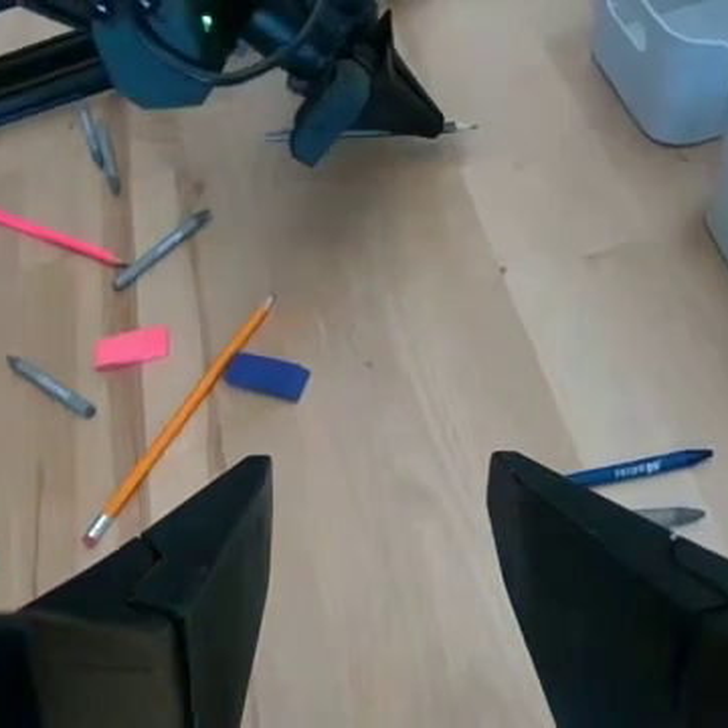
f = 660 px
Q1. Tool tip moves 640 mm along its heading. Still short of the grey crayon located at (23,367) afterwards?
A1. nope

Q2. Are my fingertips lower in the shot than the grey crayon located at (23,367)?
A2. yep

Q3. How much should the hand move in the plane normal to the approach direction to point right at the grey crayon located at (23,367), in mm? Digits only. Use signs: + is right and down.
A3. (-209, 99)

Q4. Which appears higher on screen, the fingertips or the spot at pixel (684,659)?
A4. the fingertips

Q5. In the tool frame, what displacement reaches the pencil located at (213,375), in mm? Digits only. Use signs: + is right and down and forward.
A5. (-74, 91, 281)

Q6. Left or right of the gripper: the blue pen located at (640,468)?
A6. right

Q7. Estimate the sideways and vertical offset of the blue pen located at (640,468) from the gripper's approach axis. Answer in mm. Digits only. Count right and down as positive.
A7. (151, 105)

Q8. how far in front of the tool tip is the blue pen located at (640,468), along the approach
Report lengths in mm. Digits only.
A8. 191

